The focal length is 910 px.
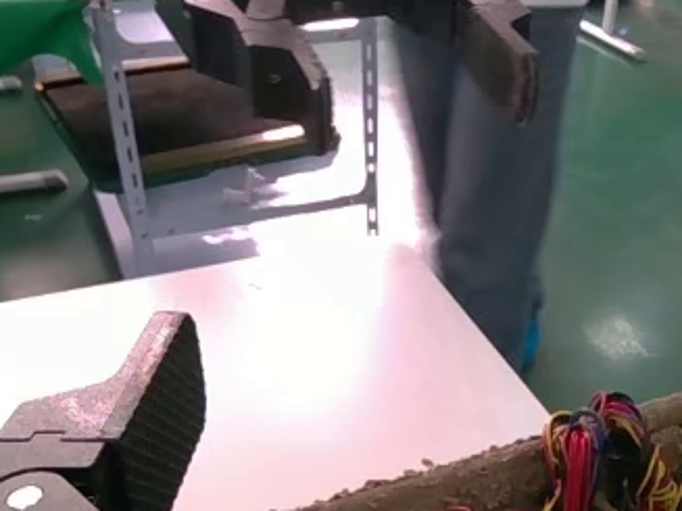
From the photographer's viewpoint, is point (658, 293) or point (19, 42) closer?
point (19, 42)

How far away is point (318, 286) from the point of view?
103.1 cm

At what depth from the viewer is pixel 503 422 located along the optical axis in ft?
2.716

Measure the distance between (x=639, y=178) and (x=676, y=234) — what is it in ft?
1.055

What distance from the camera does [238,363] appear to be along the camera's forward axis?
0.912 m

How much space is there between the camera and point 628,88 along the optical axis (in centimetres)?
320.3

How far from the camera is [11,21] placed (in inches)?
54.35

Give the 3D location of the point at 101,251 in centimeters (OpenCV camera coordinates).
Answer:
(-53.2, -0.7, 211.8)

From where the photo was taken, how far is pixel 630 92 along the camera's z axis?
317.7 cm

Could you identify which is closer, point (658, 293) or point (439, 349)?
point (439, 349)

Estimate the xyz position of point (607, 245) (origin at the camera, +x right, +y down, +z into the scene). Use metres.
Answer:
(0.698, -0.027, 2.315)

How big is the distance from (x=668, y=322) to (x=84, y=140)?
1.304m

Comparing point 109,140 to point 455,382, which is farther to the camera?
point 109,140

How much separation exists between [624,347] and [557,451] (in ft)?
5.243

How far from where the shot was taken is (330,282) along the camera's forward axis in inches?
40.71

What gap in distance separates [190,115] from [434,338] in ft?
3.324

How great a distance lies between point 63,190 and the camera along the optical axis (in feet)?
7.779
